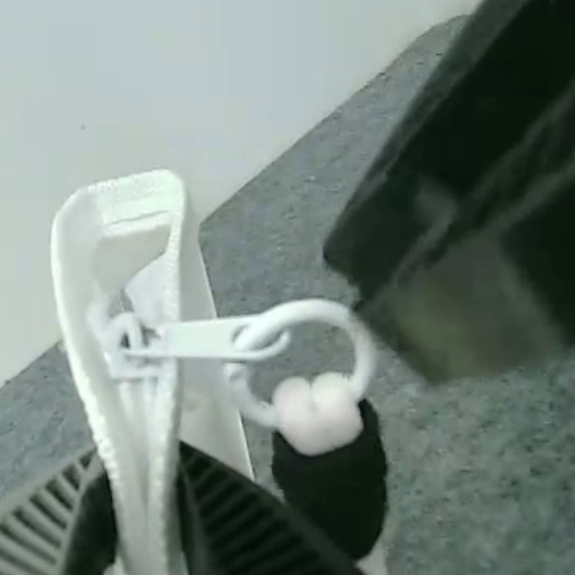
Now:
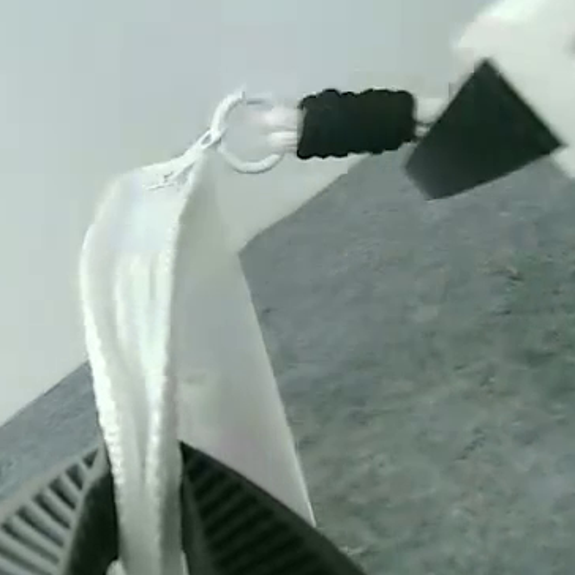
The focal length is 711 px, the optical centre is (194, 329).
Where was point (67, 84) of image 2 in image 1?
out of view
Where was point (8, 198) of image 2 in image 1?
out of view
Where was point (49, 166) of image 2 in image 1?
out of view
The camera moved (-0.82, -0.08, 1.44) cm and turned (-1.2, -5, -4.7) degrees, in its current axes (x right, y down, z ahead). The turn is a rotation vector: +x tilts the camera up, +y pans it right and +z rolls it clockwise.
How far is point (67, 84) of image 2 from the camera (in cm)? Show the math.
Same point in image 1: out of view, so can't triangulate
Depth by eye ~ 50.1 cm
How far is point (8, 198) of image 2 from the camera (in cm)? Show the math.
Same point in image 1: out of view, so can't triangulate
Depth by eye ~ 51.1 cm
